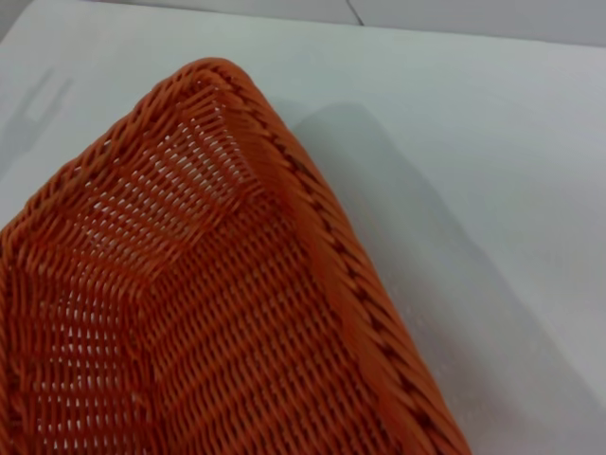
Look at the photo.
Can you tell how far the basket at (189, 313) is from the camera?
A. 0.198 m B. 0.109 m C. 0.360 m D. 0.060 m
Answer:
C
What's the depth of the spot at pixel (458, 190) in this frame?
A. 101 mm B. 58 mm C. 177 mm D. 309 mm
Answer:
D
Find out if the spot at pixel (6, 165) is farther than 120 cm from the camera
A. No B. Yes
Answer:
A
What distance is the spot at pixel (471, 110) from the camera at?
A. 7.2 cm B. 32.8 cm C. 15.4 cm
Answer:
B
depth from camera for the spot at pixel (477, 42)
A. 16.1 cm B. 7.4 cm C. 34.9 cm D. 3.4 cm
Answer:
C
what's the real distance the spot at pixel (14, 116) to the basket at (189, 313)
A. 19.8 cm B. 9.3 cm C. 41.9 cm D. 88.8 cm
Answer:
C
